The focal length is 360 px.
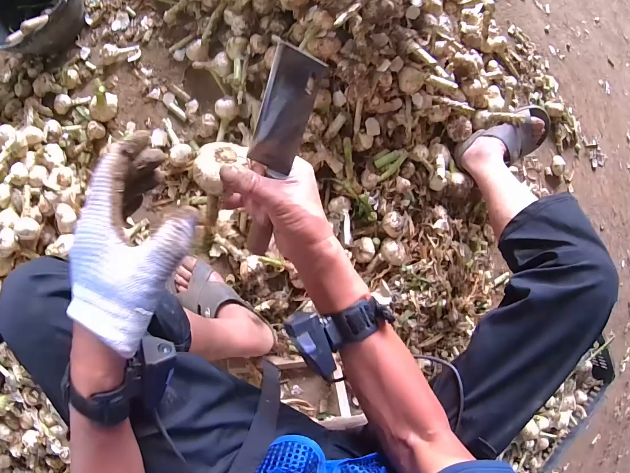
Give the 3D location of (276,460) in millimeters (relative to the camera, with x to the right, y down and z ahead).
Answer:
(-33, 234, 317)

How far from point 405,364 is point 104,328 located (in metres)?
0.286

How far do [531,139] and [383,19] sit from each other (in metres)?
0.421

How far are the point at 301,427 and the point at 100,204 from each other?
1.188 feet

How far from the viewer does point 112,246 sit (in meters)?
0.203

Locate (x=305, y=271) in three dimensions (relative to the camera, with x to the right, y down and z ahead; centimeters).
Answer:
(-0.9, 3.6, 36.6)

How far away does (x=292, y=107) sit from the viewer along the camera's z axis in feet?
1.029

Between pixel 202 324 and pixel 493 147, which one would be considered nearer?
pixel 202 324

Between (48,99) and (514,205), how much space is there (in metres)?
0.999

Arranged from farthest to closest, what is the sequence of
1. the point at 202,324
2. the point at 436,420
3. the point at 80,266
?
the point at 202,324, the point at 436,420, the point at 80,266

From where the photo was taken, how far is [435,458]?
0.282m

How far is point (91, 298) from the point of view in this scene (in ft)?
0.647

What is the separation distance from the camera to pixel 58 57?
617 mm

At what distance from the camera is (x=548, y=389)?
1.020ft

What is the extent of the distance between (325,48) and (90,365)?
23.39 inches

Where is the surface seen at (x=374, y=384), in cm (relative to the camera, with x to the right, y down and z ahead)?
(6.6, 15.3, 34.5)

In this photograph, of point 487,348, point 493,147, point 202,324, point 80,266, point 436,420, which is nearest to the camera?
point 80,266

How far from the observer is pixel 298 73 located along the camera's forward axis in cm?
29.5

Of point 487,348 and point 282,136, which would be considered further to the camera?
point 487,348

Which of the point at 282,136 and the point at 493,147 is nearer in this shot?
the point at 282,136

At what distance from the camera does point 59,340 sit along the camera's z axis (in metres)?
0.227

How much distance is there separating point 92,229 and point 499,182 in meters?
0.624

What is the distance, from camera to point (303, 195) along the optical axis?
353 mm
